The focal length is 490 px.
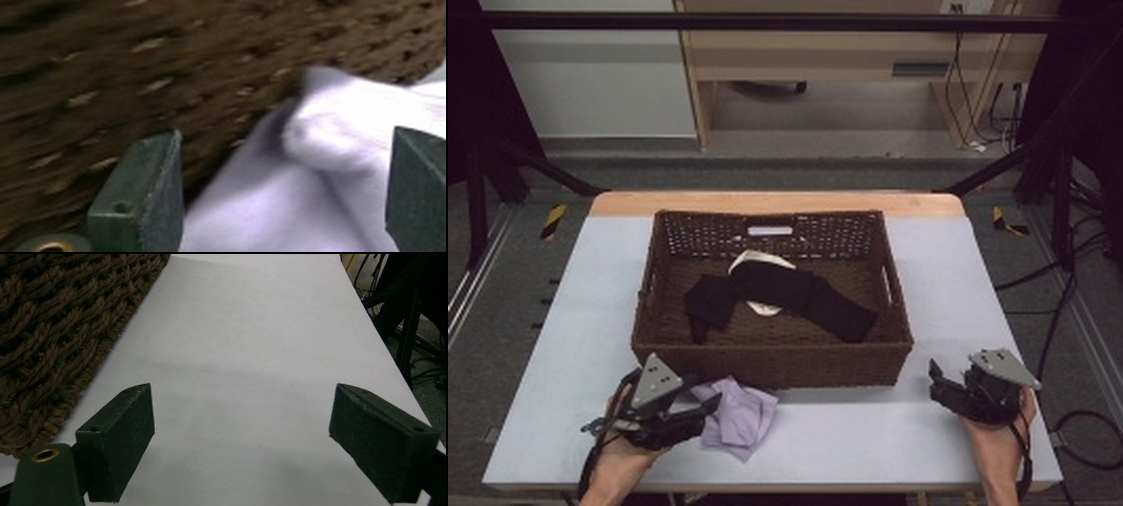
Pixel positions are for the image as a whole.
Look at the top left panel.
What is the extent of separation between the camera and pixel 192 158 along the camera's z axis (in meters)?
0.129

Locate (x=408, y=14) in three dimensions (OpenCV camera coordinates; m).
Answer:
(0.063, -0.037, 0.164)

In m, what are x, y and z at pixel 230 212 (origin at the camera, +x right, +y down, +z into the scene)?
(0.002, 0.023, 0.130)

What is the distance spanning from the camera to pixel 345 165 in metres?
0.124

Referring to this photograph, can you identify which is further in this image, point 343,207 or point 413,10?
point 413,10

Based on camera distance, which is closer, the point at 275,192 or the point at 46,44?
the point at 46,44

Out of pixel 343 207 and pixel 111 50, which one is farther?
pixel 343 207

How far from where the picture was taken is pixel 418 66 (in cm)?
20.2

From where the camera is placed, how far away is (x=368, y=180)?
127mm

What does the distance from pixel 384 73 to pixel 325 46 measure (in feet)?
0.169

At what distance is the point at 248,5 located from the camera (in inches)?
4.26

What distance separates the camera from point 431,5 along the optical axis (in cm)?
17.1

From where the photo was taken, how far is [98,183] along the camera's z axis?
0.339 ft

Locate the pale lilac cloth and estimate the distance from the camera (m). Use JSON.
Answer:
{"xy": [345, 217], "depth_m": 0.138}

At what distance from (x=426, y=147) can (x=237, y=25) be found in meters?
0.049

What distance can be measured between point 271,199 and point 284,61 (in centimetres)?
3.9

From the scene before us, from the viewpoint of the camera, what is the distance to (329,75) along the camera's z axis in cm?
14.6

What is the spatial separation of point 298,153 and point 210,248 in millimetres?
36
